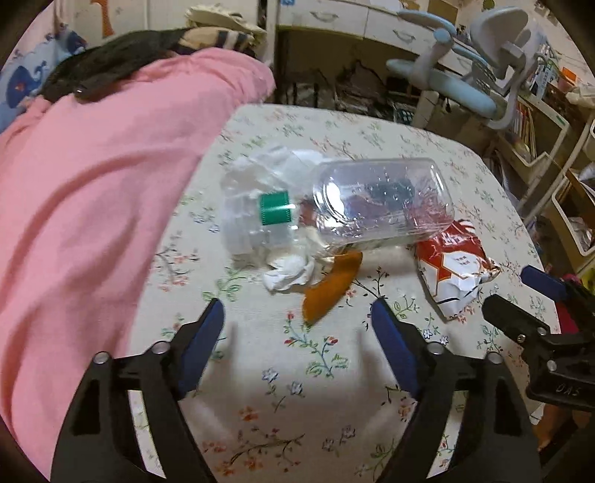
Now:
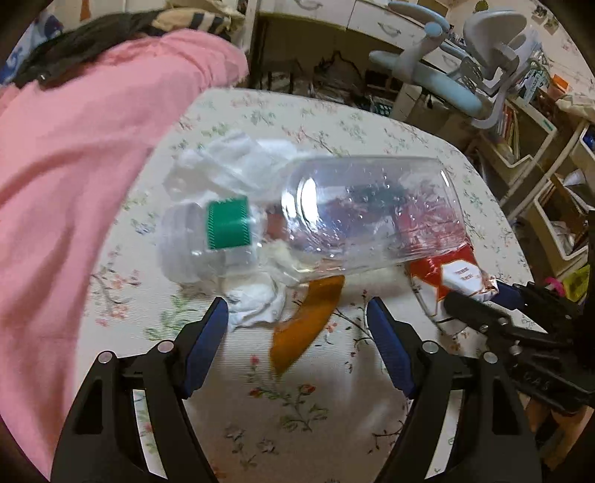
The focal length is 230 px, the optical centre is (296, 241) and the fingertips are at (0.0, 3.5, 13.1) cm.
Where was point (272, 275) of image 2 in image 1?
[305, 250]
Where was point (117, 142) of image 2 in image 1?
[171, 151]
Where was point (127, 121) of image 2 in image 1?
[176, 133]
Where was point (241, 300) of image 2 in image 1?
[283, 266]
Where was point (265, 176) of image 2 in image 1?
[299, 177]
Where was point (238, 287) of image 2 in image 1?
[281, 257]
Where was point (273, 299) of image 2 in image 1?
[306, 265]
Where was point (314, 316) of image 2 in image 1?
[337, 282]
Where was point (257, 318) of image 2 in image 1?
[293, 281]
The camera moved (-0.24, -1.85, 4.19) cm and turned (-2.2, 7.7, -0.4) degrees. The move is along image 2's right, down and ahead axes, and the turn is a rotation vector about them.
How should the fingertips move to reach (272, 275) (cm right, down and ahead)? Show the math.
In image 1: (305, 250)
Lens distortion: small
With the camera's turn undone = (305, 250) rotated by (2.2, -7.7, 0.4) degrees = (274, 241)
Parallax in y = 241 - 275 = -34 px
Pixels from centre = 241 - 241 = 0 px
Depth = (focal length * move down - pixels from centre * move ahead) / parallax = (230 * (-1.85) - 0 * 4.19) / (-34) = (-425.5 - 0) / (-34) = -425.5 / (-34) = 12.5 cm
Right of the camera = (x - centre x) * depth / focal length = (272 - 296) * 12.5 / 230 = -1.3 cm
Down from the camera = (y - centre y) * depth / focal length = (275 - 241) * 12.5 / 230 = 1.8 cm
Offset = (right, down, depth) - fingertips = (-1.3, 1.8, 12.5) - (0.0, 3.5, 13.1) = (-1.3, -1.7, -0.6) cm
Would the fingertips close on that exact spot? maybe
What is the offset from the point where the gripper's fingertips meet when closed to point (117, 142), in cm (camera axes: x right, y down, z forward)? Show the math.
In image 1: (171, 151)
Lens distortion: too large to triangulate
Depth ≈ 15.3 cm
Right of the camera ≈ -17.0 cm
Down from the camera ≈ -9.4 cm
Offset = (right, down, depth) - fingertips = (-17.0, -9.4, 15.3) - (0.0, 3.5, 13.1) = (-17.0, -12.9, 2.2) cm
Would the fingertips close on that exact spot? no
